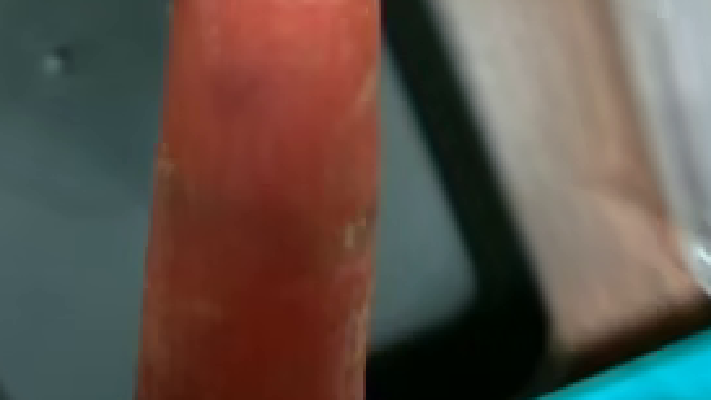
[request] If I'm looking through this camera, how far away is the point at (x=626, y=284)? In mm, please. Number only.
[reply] 286
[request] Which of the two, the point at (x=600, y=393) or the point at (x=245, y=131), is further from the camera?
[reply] point at (x=600, y=393)
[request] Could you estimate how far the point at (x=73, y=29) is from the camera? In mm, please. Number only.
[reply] 220
